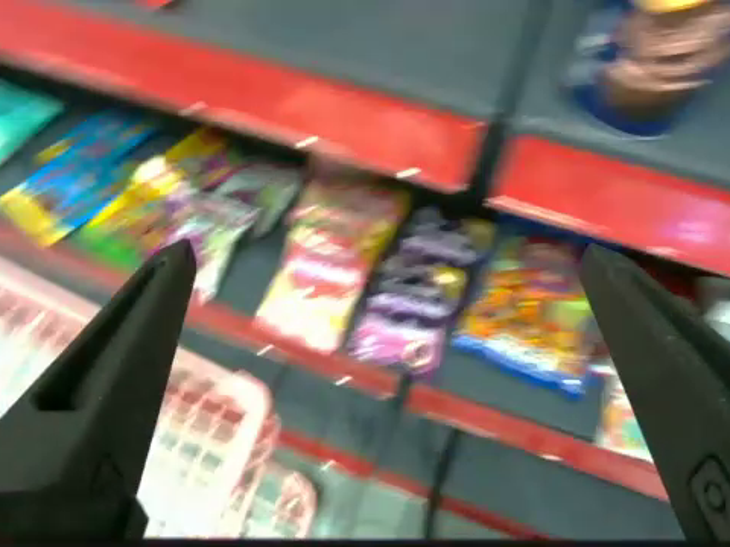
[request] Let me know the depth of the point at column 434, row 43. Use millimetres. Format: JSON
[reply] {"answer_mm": 293}
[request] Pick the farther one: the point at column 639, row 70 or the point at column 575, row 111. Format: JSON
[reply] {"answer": "point at column 575, row 111"}
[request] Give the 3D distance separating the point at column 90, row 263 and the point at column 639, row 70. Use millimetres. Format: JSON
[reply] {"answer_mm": 728}
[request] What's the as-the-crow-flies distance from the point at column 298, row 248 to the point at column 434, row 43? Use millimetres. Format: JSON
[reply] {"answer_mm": 403}
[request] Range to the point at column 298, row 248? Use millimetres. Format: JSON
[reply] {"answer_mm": 661}
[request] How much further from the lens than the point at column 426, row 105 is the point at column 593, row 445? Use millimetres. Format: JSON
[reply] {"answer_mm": 319}
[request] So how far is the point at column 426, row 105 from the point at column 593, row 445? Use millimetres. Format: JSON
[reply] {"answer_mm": 492}
